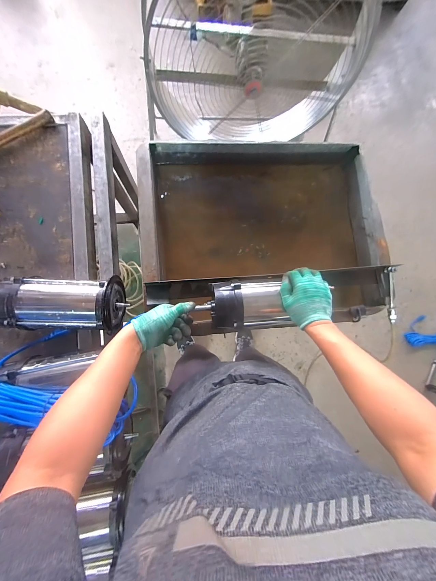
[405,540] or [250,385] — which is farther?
[250,385]

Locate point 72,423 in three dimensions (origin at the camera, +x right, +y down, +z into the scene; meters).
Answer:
(-0.199, 0.182, 0.294)

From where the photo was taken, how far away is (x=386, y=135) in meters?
1.626

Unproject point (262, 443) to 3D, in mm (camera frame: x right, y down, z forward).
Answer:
(56, 193, 272)

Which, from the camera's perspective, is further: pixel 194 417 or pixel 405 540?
pixel 194 417

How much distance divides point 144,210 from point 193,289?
0.266 metres

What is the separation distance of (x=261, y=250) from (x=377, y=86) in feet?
6.142

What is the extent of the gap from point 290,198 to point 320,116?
1.649 feet

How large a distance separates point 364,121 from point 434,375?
1919 millimetres

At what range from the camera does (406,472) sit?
0.297m

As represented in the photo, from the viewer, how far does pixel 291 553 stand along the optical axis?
0.155m

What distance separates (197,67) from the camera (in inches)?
30.58

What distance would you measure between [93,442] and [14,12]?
2528 mm

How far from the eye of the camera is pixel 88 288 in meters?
0.478

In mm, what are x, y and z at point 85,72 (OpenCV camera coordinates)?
(-892, -1462, 1443)

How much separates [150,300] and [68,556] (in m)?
0.437

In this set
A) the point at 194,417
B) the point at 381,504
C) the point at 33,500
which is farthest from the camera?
the point at 194,417

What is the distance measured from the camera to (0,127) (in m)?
0.591

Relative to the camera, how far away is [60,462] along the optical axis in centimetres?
27.0

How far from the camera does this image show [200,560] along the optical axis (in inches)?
5.80

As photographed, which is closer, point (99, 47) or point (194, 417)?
point (194, 417)

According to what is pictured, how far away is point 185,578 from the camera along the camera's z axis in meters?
0.142

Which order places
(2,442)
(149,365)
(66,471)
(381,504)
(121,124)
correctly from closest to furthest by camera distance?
(381,504), (66,471), (2,442), (149,365), (121,124)
